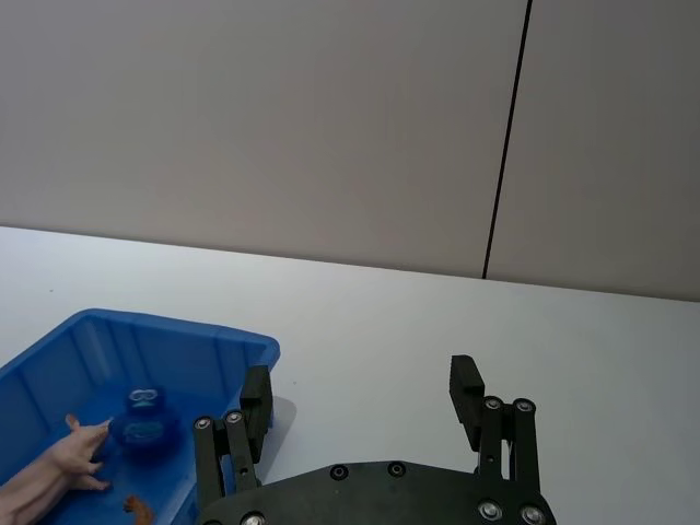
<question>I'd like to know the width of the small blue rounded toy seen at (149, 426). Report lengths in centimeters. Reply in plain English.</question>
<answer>From the image, the width of the small blue rounded toy seen at (149, 426) is estimated at 4.6 centimeters.</answer>
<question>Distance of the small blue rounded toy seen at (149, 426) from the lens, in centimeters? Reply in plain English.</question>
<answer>Looking through the camera, the small blue rounded toy seen at (149, 426) is about 30.2 centimeters away.</answer>
